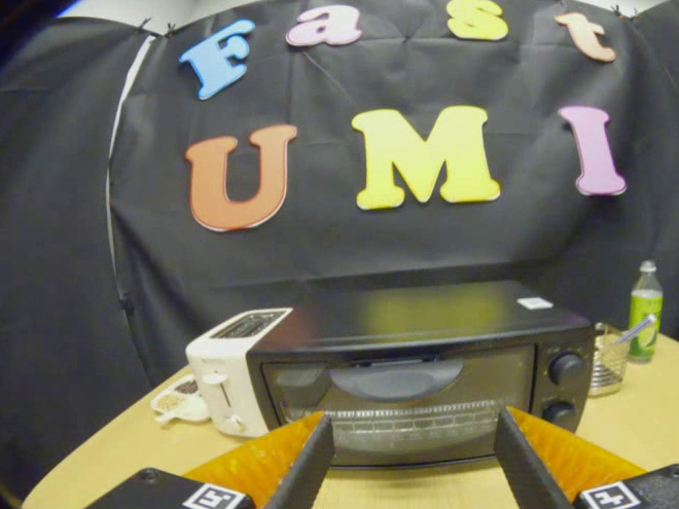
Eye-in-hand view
closest to cam between the toaster oven at pixel (417, 366) and the small dish at pixel (179, 397)? The toaster oven is in front.
what is distance between the spot at pixel (380, 342) and the toaster oven at pixel (417, 366) Approximately 1.5 inches.
how about the white toaster at pixel (223, 366), is it farther than 22 inches from the camera
True or false? False.
Give me the range from the camera to the spot at pixel (634, 138). It's about 24.9 inches away.
